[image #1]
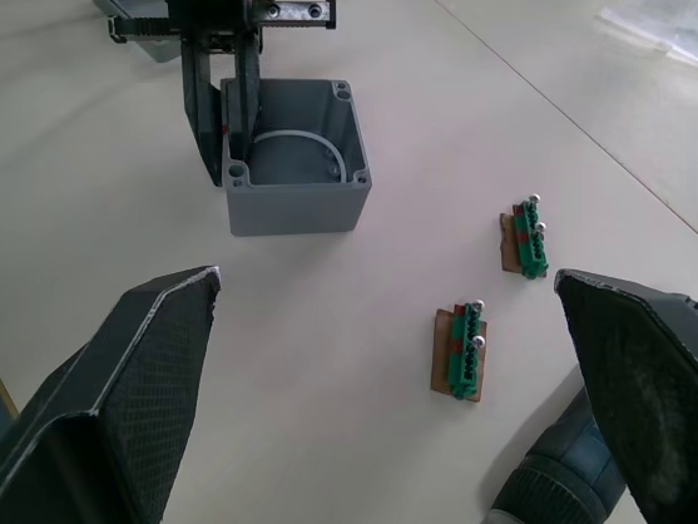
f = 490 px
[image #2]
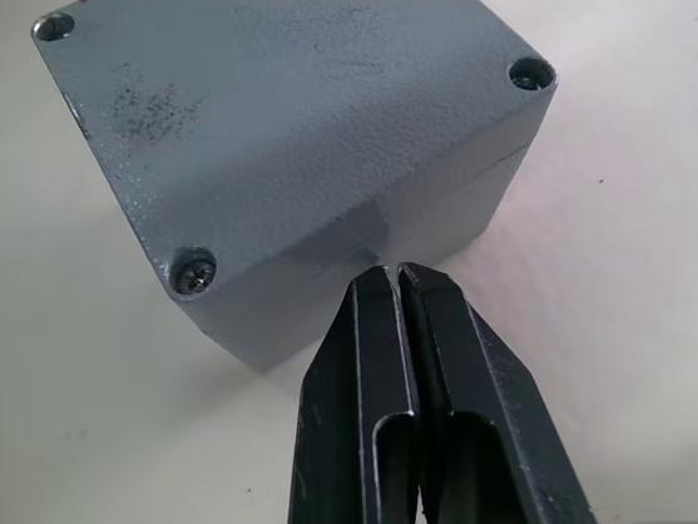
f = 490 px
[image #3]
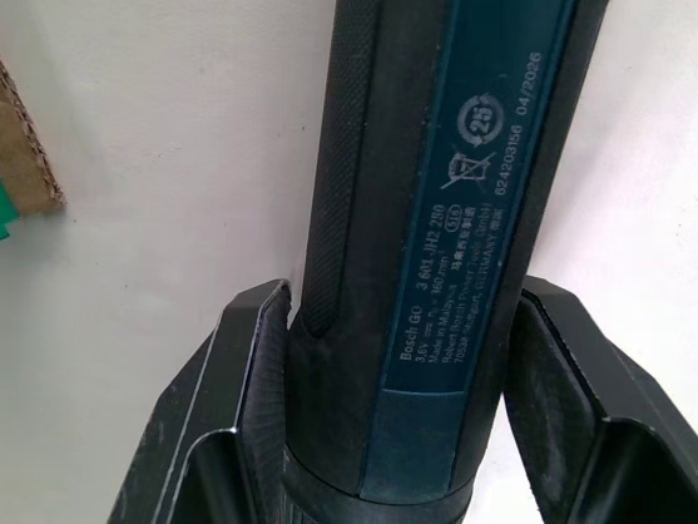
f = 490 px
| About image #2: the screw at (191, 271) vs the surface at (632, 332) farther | the surface at (632, 332) |
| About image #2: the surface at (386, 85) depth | 8 centimetres |
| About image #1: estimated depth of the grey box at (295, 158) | 28 centimetres |
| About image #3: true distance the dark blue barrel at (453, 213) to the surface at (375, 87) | 2 centimetres |
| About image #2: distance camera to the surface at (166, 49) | 9 centimetres |
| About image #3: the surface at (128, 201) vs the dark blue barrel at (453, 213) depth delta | 4 centimetres |
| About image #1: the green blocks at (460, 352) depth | 24 centimetres |
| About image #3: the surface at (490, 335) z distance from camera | 7 centimetres |
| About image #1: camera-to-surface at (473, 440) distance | 23 centimetres |
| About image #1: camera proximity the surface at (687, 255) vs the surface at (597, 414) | the surface at (597, 414) |
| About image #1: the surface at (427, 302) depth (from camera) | 26 centimetres |
